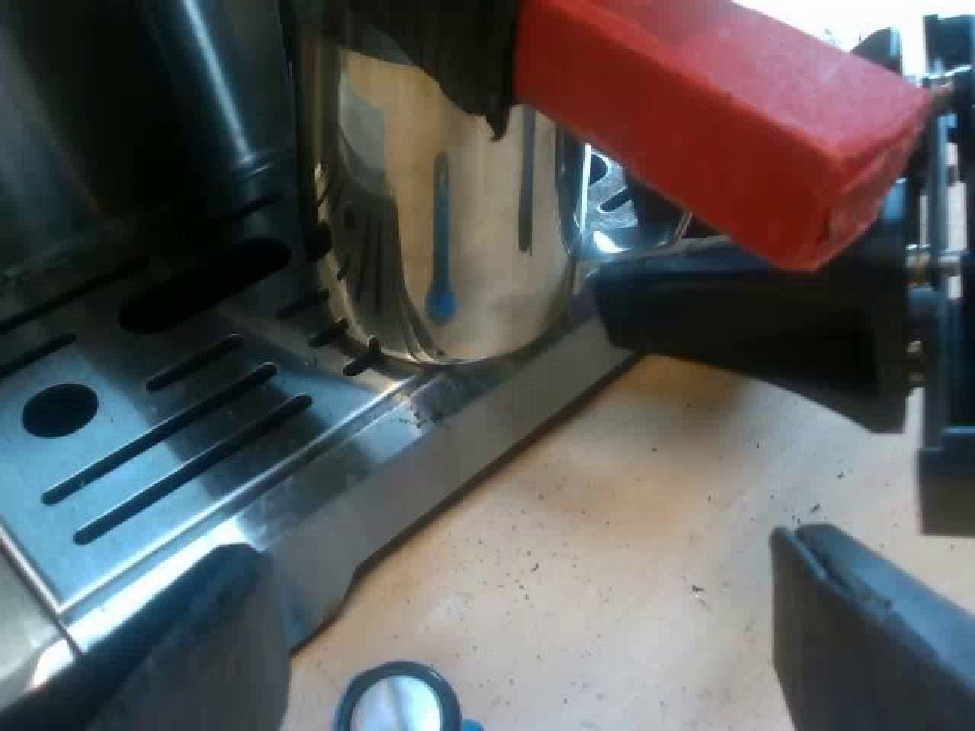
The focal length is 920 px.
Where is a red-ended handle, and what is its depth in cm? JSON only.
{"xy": [716, 122], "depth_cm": 10.1}
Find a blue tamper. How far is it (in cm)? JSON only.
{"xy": [396, 704], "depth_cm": 18.2}
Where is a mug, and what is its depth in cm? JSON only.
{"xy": [457, 229], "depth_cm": 22.0}
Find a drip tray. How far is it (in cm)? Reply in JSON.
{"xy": [168, 442], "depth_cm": 23.6}
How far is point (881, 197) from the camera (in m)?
0.105
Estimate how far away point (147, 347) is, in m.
0.255
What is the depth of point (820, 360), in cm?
20.2
